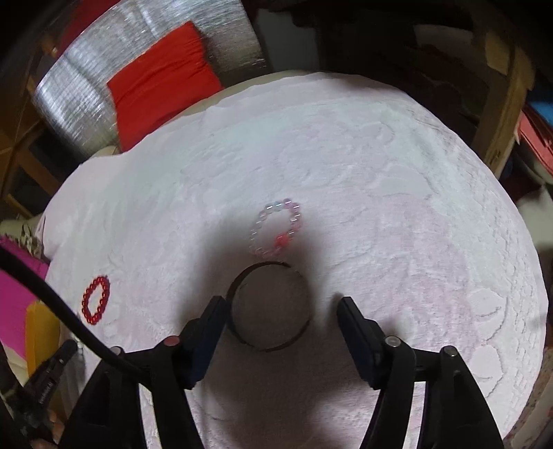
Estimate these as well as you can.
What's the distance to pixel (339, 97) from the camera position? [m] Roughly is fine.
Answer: 0.24 m.
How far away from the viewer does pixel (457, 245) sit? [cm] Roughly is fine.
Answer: 12 cm.
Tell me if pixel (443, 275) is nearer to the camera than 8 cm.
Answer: No.
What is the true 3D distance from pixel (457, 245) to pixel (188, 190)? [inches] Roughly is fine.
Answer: 10 in.
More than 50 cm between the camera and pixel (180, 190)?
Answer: No.
